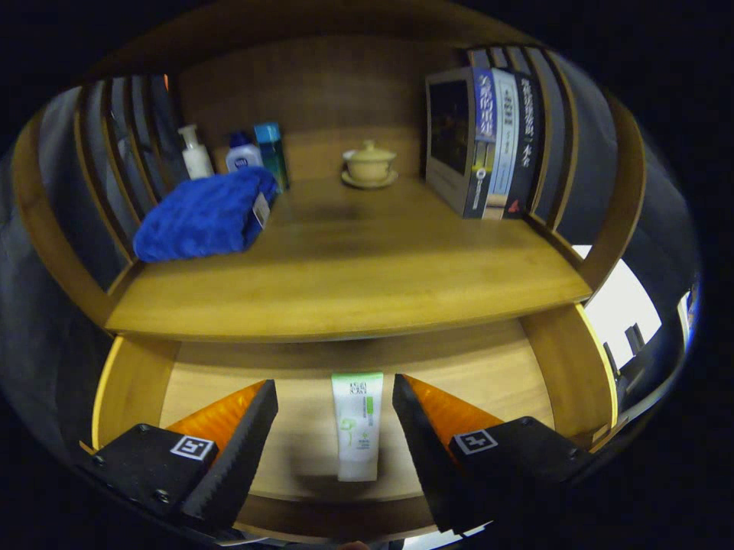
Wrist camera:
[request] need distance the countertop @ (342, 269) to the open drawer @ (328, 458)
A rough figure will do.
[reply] 8 inches.
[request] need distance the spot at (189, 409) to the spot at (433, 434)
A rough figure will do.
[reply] 11 inches.
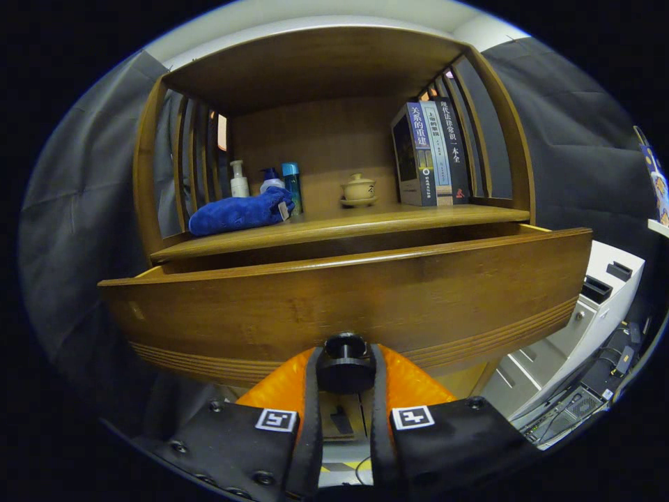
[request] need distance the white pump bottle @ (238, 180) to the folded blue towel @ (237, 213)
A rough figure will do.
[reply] 10 inches.
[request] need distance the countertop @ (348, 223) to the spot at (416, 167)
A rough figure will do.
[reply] 10 inches.
